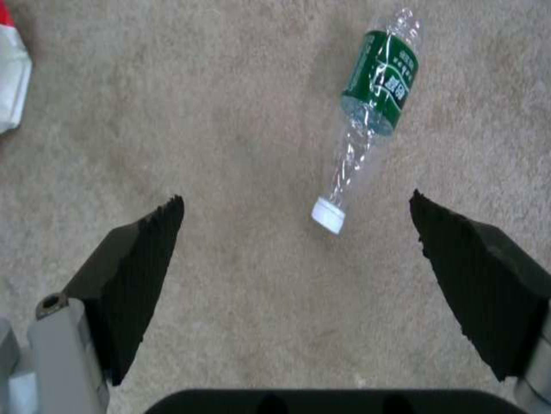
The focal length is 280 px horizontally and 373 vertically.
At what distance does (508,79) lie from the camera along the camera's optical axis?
1.018 ft

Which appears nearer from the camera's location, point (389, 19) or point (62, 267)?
point (389, 19)

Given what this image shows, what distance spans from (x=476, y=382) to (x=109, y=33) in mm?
511

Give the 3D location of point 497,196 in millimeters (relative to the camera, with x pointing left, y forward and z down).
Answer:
(-248, 311, -8)

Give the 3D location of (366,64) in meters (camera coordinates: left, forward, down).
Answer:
(-0.086, 0.266, -0.101)

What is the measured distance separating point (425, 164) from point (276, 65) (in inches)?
7.39

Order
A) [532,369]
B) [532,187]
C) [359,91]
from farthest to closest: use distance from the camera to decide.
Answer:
[532,187], [359,91], [532,369]

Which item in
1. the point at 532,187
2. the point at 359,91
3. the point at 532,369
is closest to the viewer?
the point at 532,369

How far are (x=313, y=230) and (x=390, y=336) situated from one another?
0.124 metres

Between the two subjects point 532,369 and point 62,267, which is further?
point 62,267

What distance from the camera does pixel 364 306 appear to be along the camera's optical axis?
31.5 cm

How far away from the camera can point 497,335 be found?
0.080m

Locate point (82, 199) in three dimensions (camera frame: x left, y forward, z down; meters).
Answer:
(0.226, 0.323, -0.006)

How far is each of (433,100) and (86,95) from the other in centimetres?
39.8

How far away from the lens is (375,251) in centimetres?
31.5

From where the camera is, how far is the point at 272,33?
31.8 cm

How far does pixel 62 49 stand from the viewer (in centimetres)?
32.3

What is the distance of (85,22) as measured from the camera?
0.322m

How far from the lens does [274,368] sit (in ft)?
1.044

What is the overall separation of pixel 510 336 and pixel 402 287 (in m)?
0.254

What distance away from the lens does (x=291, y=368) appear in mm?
318

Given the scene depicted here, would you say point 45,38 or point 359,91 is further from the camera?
point 45,38

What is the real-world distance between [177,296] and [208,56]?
0.209 metres
